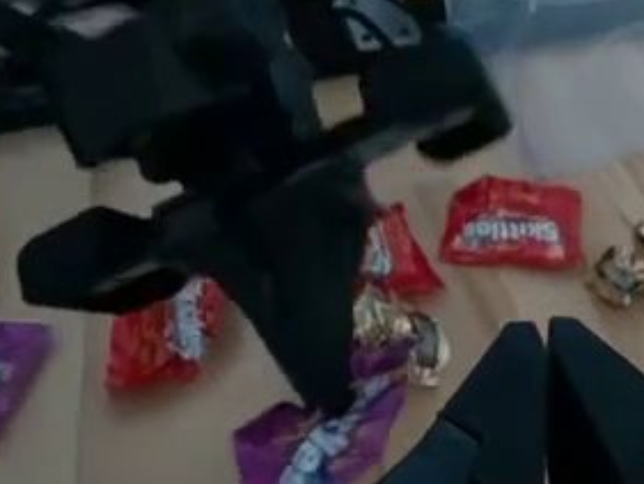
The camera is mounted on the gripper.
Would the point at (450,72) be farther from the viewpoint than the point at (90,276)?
no

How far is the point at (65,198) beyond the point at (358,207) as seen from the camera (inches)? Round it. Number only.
9

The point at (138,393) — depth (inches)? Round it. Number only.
16

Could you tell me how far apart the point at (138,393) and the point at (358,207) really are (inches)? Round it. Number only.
7

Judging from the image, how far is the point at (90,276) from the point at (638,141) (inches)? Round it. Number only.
14

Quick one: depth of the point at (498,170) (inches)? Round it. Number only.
19

